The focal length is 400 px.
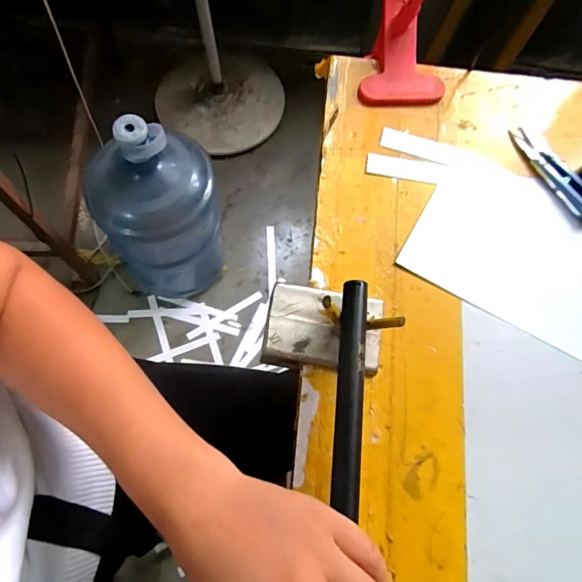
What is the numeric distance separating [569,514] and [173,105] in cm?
126.2

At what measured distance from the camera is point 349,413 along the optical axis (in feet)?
0.80

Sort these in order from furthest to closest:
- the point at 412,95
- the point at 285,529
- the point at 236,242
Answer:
the point at 236,242, the point at 412,95, the point at 285,529

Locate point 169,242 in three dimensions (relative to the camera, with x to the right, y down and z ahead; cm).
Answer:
(-24.2, -9.4, 77.1)

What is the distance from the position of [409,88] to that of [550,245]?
0.18 meters

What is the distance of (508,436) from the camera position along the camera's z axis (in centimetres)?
28.3

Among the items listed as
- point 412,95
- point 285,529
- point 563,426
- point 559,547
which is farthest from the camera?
point 412,95

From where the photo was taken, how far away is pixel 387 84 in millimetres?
384

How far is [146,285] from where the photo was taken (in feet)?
3.40

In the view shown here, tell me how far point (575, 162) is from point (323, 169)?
0.22 meters

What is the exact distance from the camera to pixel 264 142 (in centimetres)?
123.6

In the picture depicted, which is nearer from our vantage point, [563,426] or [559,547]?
[559,547]

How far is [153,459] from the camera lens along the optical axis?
0.21 m

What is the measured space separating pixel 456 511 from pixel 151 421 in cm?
20.5

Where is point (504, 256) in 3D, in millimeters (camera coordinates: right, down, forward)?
(165, -25, 336)

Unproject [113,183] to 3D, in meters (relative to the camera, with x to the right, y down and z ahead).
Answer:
(-0.345, -0.206, 0.760)

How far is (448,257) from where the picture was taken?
329 mm

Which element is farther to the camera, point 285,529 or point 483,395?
point 483,395

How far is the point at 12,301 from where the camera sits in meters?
0.24

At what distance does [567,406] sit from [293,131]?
111.9 centimetres

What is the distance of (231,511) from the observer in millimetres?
196

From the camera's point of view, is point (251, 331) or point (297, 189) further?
point (297, 189)

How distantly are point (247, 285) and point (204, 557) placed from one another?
0.91 m
